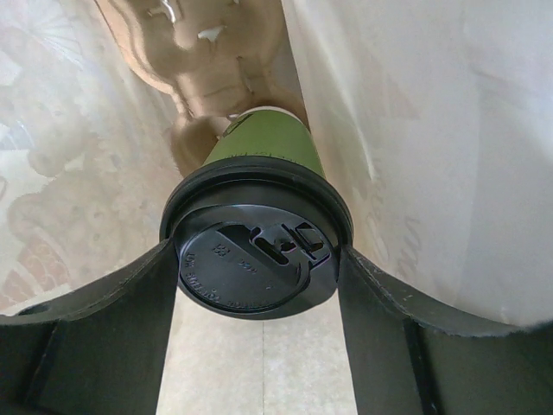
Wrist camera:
What is the true 3D distance from pixel x=263, y=120 to the takeout coffee at pixel x=257, y=251?
1: 2 centimetres
2: 18 centimetres
3: 4 centimetres
4: 9 centimetres

4

distance pixel x=364, y=330 and pixel x=123, y=284
1: 1 centimetre
2: 15 centimetres
3: 7 centimetres
4: 3 centimetres

3

How far is the takeout coffee at pixel x=257, y=251 from where the picture was taken?
1: 21 centimetres
2: 6 centimetres
3: 9 centimetres
4: 14 centimetres

4

What's the as-the-crow-flies distance from pixel x=286, y=300 to pixel x=66, y=350?
1: 11 centimetres
2: 7 centimetres

1

Tell me the distance from the viewpoint to pixel x=263, y=120.
1: 34 centimetres
2: 19 centimetres

2

